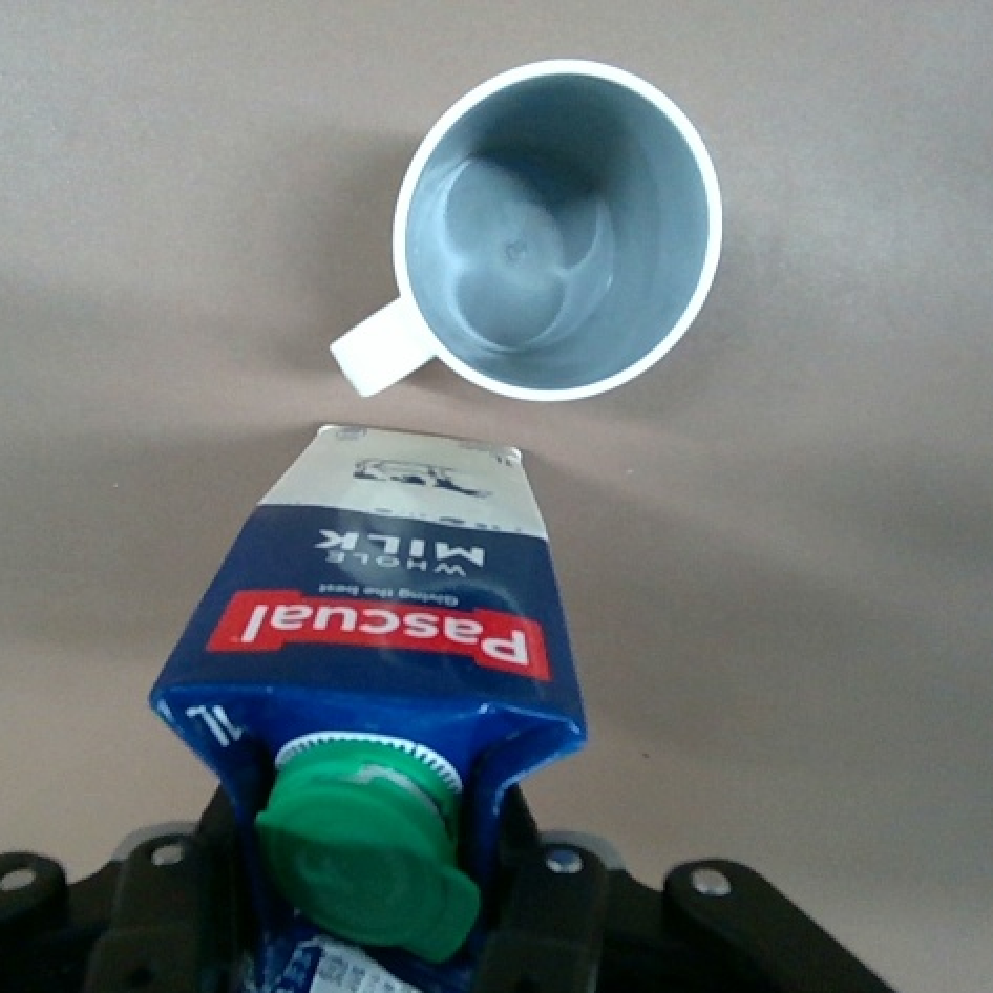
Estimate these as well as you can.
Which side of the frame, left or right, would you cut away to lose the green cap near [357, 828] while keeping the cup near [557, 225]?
Left.
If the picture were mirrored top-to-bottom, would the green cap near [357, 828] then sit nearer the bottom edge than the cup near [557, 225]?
No.
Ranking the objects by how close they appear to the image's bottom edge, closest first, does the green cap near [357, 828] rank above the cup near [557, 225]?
Yes.
